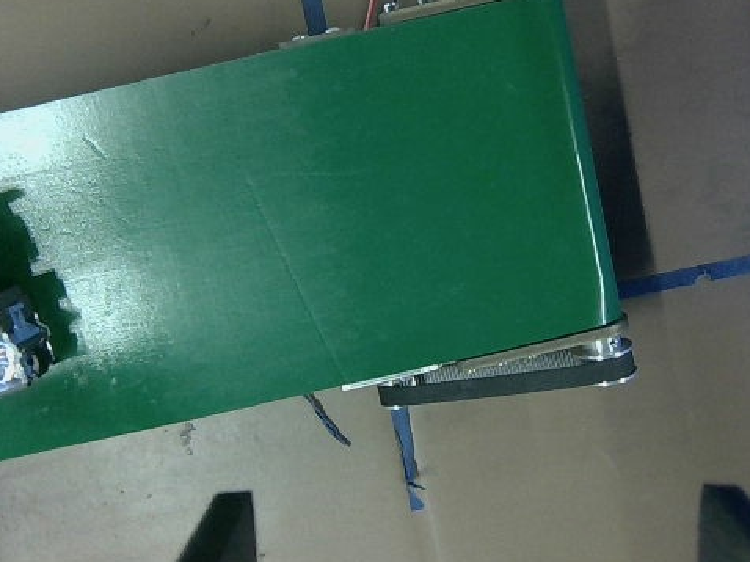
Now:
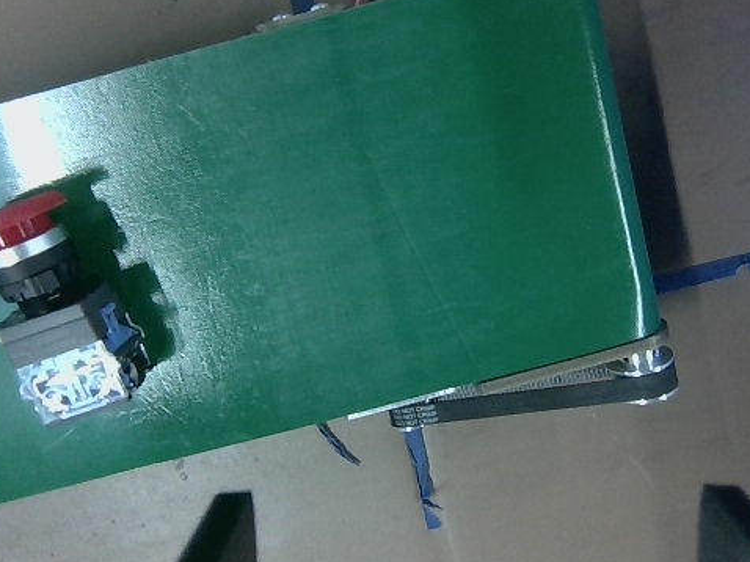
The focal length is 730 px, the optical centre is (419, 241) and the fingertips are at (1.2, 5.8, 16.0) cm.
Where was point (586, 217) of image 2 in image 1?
[554, 217]
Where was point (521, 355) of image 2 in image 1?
[490, 338]
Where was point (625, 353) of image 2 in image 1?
[588, 339]
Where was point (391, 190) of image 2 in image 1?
[366, 197]
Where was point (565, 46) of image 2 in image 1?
[540, 72]
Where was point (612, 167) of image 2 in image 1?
[580, 175]
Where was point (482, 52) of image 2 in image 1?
[464, 75]
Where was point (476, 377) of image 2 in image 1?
[447, 358]
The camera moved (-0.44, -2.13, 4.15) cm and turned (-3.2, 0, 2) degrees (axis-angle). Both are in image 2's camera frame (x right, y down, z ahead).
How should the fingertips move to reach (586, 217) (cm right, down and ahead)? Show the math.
Match in image 1: (554, 217)
Lens distortion: small
Corrected for the turn = (554, 217) rotated by (3.2, 0, -2) degrees = (553, 171)
Shift in y = 171 - 217 = -46 px
Pixels from centre = 171 - 241 = -70 px
Depth = (focal length * move down - pixels from centre * move ahead) / shift = (730 * (-2.13) - (-70) * 4.15) / (-46) = (-1554.9 - (-290.5)) / (-46) = -1264.4 / (-46) = 27.5 cm
Right of the camera = (x - centre x) * depth / focal length = (586 - 419) * 27.5 / 730 = 6.3 cm
Down from the camera = (y - centre y) * depth / focal length = (217 - 241) * 27.5 / 730 = -0.9 cm
Offset = (right, down, depth) - fingertips = (6.3, -0.9, 27.5) - (1.2, 5.8, 16.0) = (5.1, -6.7, 11.5) cm
Is that point where the fingertips would close? no
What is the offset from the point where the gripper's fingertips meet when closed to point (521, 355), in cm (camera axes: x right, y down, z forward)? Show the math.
Match in image 1: (490, 338)
Lens distortion: small
Corrected for the turn = (490, 338) rotated by (3.2, 0, -2) degrees = (492, 294)
Shift in y = 294 - 355 = -61 px
Pixels from centre = 294 - 241 = 53 px
Depth = (focal length * move down - pixels from centre * move ahead) / shift = (730 * (-2.13) - 53 * 4.15) / (-61) = (-1554.9 - 219.95) / (-61) = -1774.85 / (-61) = 29.1 cm
Right of the camera = (x - centre x) * depth / focal length = (521 - 419) * 29.1 / 730 = 4.1 cm
Down from the camera = (y - centre y) * depth / focal length = (355 - 241) * 29.1 / 730 = 4.5 cm
Offset = (right, down, depth) - fingertips = (4.1, 4.5, 29.1) - (1.2, 5.8, 16.0) = (2.9, -1.3, 13.1) cm
Is that point where the fingertips would close? no
